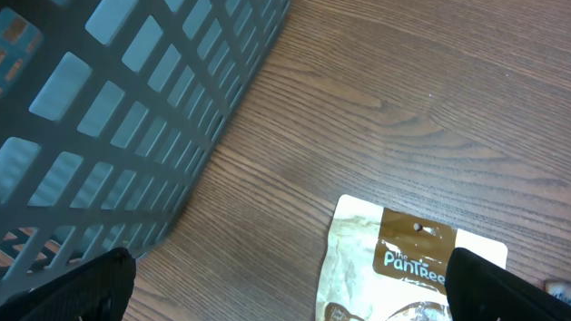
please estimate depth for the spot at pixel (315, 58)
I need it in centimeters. 33.3
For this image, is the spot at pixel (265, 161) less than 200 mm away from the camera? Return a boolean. false
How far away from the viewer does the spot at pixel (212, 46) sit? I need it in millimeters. 197
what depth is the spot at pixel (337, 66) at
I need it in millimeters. 328
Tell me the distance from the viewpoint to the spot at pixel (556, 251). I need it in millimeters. 265
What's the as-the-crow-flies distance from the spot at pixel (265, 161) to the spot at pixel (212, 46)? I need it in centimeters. 14.2
